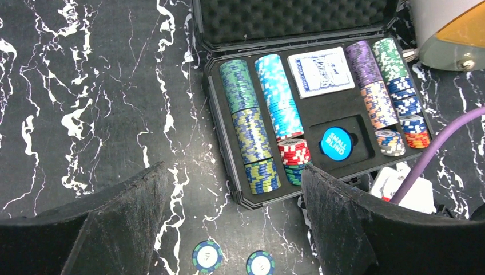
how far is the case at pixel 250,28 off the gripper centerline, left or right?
0.8in right
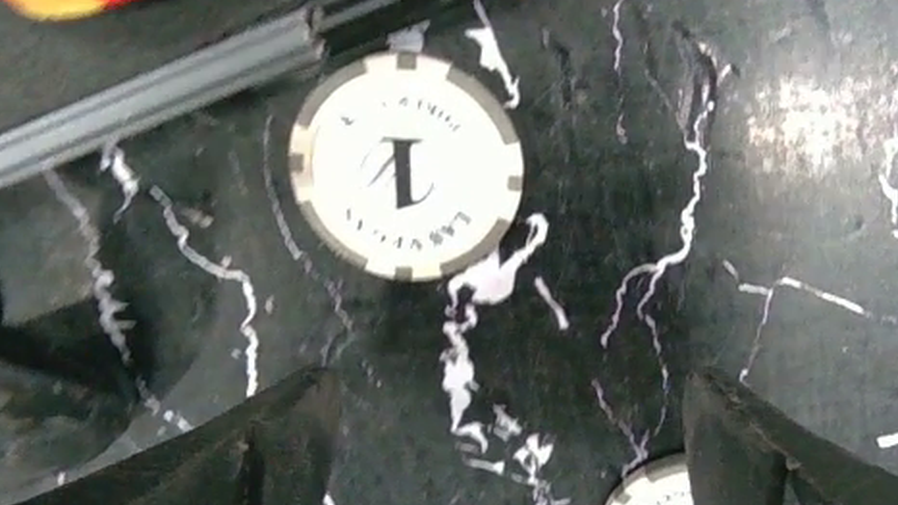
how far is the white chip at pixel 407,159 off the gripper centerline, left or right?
0.6in left
